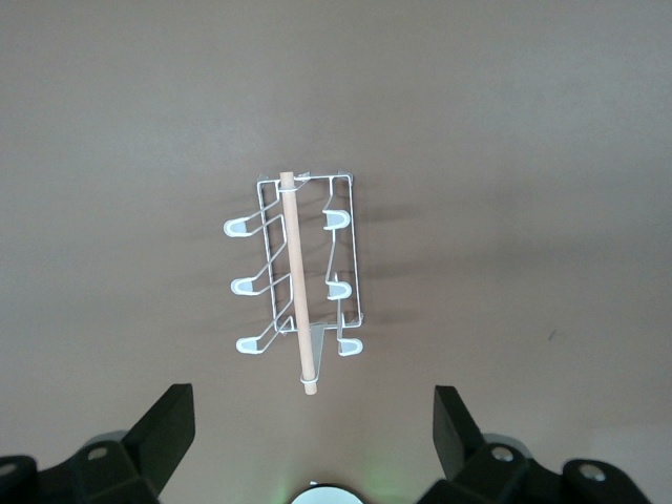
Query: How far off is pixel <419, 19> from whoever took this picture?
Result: 0.528 meters
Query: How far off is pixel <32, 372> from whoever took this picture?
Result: 0.662 meters
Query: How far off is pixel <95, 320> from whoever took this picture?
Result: 0.639 meters
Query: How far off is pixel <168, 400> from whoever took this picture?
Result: 0.134 meters
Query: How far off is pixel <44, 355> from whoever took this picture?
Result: 0.654 meters
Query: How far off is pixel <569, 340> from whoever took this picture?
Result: 0.628 meters
